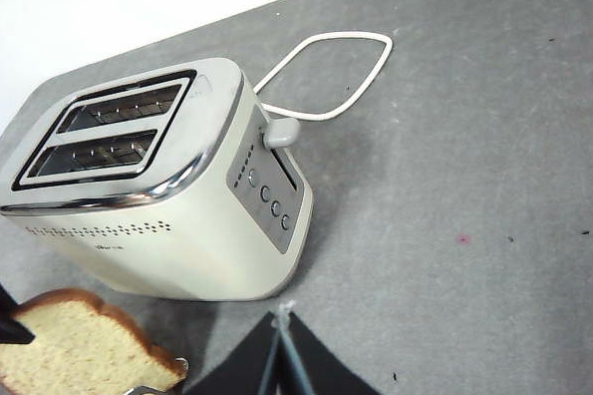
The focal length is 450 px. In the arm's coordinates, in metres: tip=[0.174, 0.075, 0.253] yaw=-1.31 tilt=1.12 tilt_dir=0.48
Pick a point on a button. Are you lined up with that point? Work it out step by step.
Button: pixel (280, 132)
Where the gripper would land, going straight down: below the image
Gap right in the image ≈ -0.048 m
Gap up in the image ≈ 0.238 m
Image right, in the arm's axes = (cos(yaw), sin(yaw)) = (cos(-1.31), sin(-1.31)) = (0.258, -0.966)
Image up, in the arm's axes = (-sin(yaw), cos(yaw)) = (0.966, 0.258)
Move = gap right × image right + gap up × image up = -0.048 × (0.258, -0.966) + 0.238 × (0.966, 0.258) = (0.218, 0.108) m
New position = tip + move = (0.174, 0.075) + (0.218, 0.108) = (0.392, 0.183) m
Distance to move = √(0.218² + 0.108²) = 0.243 m
Lined up (within 0.02 m)? 0.243 ≥ 0.02, so no
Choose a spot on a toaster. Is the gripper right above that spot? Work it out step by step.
Toaster: pixel (159, 205)
Where the gripper would land, going straight down: below the image
Gap right in the image ≈ -0.127 m
Gap up in the image ≈ 0.160 m
Image right, in the arm's axes = (cos(yaw), sin(yaw)) = (cos(-1.31), sin(-1.31)) = (0.258, -0.966)
Image up, in the arm's axes = (-sin(yaw), cos(yaw)) = (0.966, 0.258)
Move = gap right × image right + gap up × image up = -0.127 × (0.258, -0.966) + 0.160 × (0.966, 0.258) = (0.122, 0.164) m
New position = tip + move = (0.174, 0.075) + (0.122, 0.164) = (0.296, 0.239) m
Distance to move = √(0.122² + 0.164²) = 0.204 m
Lined up (within 0.02 m)? 0.204 ≥ 0.02, so no
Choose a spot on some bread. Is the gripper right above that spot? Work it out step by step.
Bread: pixel (74, 353)
Where the gripper would land, going straight down: below the image
Gap right in the image ≈ -0.229 m
Gap up in the image ≈ 0.093 m
Image right, in the arm's axes = (cos(yaw), sin(yaw)) = (cos(-1.31), sin(-1.31)) = (0.258, -0.966)
Image up, in the arm's axes = (-sin(yaw), cos(yaw)) = (0.966, 0.258)
Move = gap right × image right + gap up × image up = -0.229 × (0.258, -0.966) + 0.093 × (0.966, 0.258) = (0.031, 0.245) m
New position = tip + move = (0.174, 0.075) + (0.031, 0.245) = (0.205, 0.320) m
Distance to move = √(0.031² + 0.245²) = 0.247 m
Lined up (within 0.02 m)? 0.247 ≥ 0.02, so no
